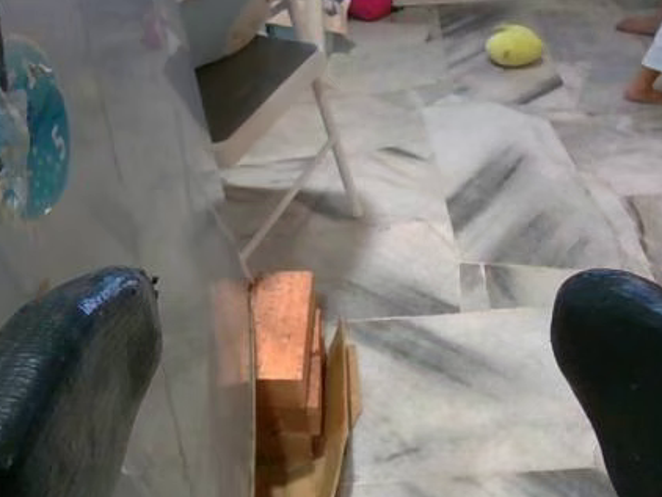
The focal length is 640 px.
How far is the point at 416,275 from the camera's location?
1.210 metres

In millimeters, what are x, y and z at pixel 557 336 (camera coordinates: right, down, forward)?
(37, 15, 106)

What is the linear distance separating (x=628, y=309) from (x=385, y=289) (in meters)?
1.107

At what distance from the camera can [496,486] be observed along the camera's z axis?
0.881m

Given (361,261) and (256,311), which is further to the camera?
(361,261)

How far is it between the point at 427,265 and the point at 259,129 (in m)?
0.453

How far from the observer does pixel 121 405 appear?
86mm

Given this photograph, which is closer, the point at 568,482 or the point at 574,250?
the point at 568,482

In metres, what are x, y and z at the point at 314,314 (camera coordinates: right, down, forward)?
(-0.025, 0.097, 0.942)

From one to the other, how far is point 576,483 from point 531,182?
72.6 centimetres

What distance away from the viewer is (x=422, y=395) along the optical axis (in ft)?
3.276

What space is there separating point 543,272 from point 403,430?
44.2 centimetres

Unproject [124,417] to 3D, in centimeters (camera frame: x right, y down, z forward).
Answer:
(-2.9, 2.4, 8.9)

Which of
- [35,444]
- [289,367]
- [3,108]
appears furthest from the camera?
[289,367]

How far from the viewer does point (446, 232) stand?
1.303m

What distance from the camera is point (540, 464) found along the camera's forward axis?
0.903 metres

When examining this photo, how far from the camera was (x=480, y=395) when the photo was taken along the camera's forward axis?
3.261 feet

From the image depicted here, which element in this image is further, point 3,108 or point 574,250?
point 574,250

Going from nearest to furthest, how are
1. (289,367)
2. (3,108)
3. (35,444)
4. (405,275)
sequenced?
(35,444)
(3,108)
(289,367)
(405,275)

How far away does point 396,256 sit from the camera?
4.126 ft

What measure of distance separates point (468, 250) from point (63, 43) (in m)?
1.017

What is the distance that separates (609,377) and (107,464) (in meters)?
0.069

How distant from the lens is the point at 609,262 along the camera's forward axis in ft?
3.982
